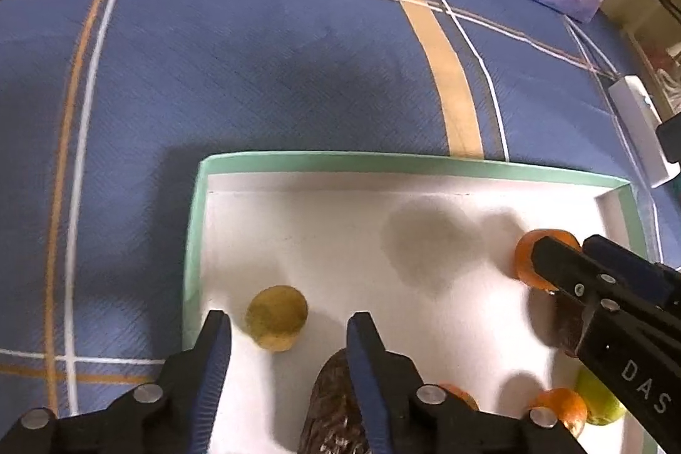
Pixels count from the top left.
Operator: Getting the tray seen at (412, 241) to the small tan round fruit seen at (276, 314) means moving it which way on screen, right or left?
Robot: left
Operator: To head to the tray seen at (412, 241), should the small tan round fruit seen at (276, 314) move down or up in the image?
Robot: up
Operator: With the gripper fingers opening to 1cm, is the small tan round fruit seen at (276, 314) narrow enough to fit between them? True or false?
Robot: false
